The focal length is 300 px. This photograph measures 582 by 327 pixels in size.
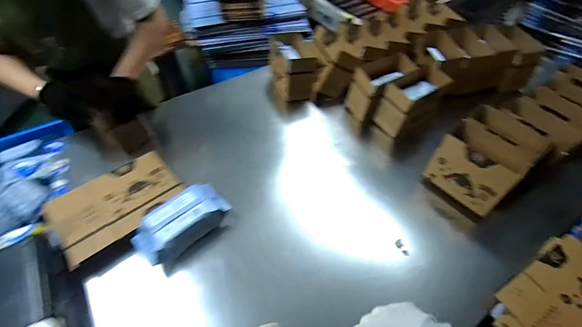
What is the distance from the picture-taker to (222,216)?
2.515 ft

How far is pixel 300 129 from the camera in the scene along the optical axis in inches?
45.64

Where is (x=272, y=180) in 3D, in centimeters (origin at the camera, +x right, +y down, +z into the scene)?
(-7.7, 7.1, 126.7)

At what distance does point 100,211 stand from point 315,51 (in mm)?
809

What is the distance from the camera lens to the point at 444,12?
1.174m

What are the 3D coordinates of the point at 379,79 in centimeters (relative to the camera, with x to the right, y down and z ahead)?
(29.9, -28.3, 99.5)

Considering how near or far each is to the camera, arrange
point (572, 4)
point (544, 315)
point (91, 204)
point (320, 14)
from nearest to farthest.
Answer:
point (544, 315) → point (91, 204) → point (320, 14) → point (572, 4)

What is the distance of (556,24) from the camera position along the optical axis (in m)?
1.972

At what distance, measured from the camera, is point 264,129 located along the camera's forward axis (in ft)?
4.009

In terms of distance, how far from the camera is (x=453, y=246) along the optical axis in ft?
2.376

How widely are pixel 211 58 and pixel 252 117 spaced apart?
1.944ft

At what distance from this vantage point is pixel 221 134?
1.259 metres

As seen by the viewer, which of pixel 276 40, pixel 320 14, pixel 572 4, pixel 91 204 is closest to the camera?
pixel 91 204

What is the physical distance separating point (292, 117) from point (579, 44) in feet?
6.876

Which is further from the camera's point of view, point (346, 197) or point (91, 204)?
point (346, 197)

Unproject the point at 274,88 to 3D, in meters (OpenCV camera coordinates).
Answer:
(-0.064, -0.290, 1.149)

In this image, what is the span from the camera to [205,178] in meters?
1.293

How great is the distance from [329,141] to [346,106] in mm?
155

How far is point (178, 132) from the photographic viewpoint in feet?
4.092

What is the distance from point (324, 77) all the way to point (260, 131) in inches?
14.05

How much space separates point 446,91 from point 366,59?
0.447 m

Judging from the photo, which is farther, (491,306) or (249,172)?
(249,172)

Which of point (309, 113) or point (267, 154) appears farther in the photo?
point (267, 154)
